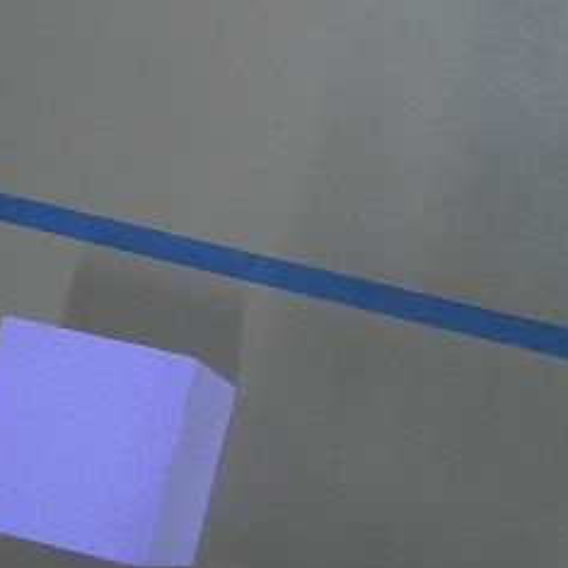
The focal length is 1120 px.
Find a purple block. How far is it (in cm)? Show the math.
Pixel: (90, 441)
Opposite edges: (66, 549), (119, 341)
Span in pixels = sqrt((119 - 66)^2 + (549 - 341)^2) = 215 px
Physical span: about 6.0 cm
Depth = focal length * physical span / span in pixels = 1120 * 6.0 / 215 = 31.3 cm
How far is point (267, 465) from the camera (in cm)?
37.2
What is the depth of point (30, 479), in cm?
31.7
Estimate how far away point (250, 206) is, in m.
0.391
